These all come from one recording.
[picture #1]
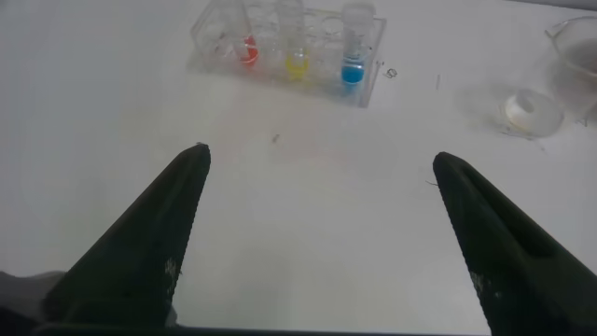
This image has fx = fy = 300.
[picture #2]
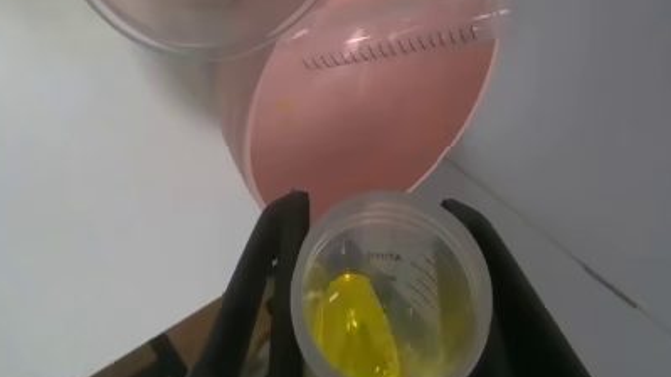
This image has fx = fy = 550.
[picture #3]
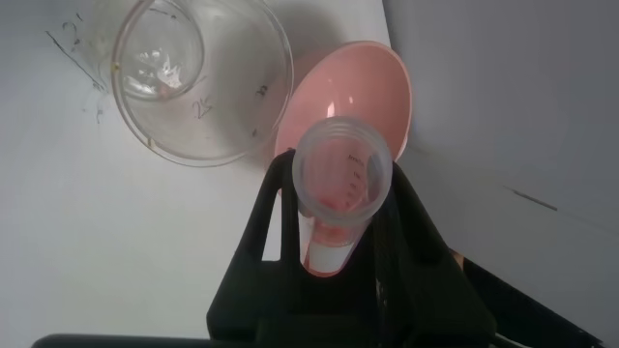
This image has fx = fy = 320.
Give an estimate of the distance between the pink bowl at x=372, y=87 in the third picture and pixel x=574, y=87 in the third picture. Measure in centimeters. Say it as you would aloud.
Fifteen centimetres.
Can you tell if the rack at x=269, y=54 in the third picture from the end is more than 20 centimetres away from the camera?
Yes.
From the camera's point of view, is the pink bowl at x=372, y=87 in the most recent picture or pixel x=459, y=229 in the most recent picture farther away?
Pixel x=459, y=229 in the most recent picture.
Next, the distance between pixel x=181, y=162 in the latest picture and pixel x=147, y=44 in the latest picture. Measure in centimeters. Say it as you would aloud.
Nine centimetres.
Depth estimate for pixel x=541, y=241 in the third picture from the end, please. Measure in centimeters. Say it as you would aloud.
Eight centimetres.
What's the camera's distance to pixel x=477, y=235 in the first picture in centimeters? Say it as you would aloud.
Nine centimetres.
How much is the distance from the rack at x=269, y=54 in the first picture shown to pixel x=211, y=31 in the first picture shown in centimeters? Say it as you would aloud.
Eleven centimetres.
